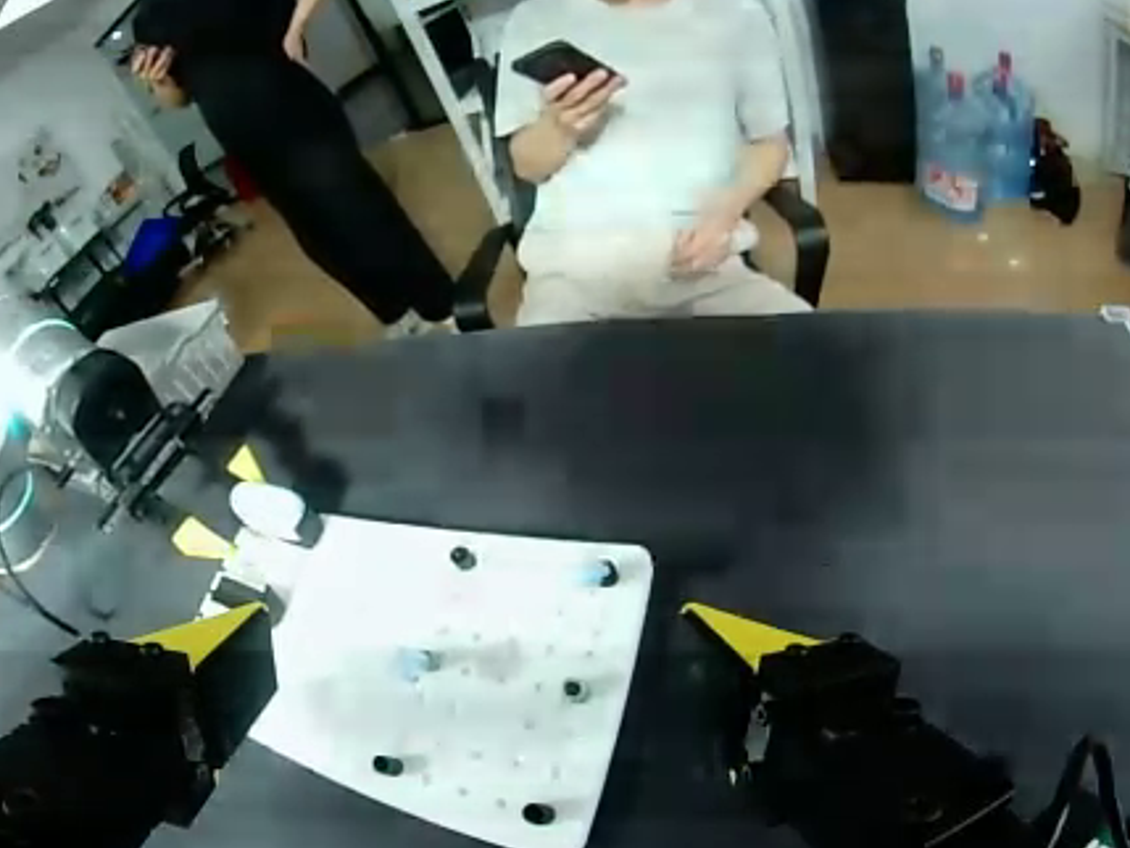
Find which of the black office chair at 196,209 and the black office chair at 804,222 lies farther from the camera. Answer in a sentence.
The black office chair at 196,209 lies farther out.
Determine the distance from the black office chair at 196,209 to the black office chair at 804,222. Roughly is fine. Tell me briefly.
Just about 4.05 metres.
